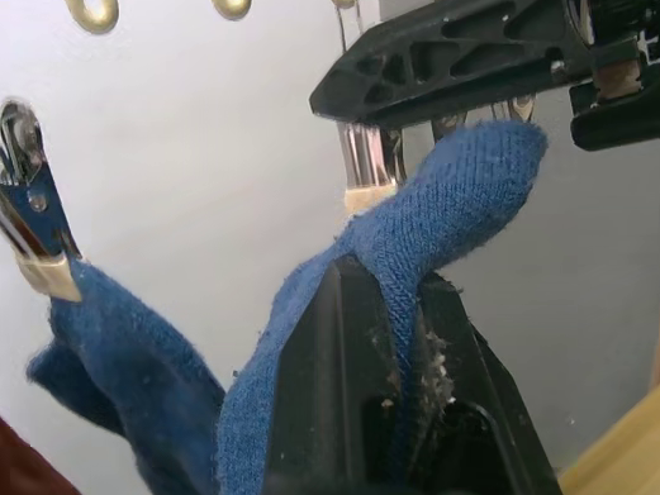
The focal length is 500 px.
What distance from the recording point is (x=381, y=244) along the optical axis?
89mm

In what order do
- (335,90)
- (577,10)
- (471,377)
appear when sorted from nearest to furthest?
(471,377)
(577,10)
(335,90)

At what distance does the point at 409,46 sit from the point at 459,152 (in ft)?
0.100

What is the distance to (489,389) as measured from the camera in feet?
0.220

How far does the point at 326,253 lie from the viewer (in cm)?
11.1

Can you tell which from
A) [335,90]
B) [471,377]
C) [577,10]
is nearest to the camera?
[471,377]

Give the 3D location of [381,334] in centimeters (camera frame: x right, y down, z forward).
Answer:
(0.7, 1.2, 7.1)

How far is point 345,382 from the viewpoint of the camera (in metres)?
0.064

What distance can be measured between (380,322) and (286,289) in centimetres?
5.8

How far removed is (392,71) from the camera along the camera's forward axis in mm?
113

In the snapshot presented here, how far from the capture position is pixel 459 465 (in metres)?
0.064

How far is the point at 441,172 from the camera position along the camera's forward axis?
0.091 metres

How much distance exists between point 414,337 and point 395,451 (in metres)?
0.017

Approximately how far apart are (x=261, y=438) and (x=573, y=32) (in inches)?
3.81

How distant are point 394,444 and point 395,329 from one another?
18mm

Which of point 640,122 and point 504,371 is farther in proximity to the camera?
point 640,122

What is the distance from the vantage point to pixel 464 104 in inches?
4.34

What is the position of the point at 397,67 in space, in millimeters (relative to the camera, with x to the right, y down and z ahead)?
(15, -40, 112)

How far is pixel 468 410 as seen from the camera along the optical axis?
63mm

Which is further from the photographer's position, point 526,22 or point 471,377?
point 526,22

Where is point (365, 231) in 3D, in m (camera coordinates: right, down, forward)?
(0.007, -0.003, 0.095)

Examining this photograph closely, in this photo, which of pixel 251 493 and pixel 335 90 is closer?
pixel 251 493
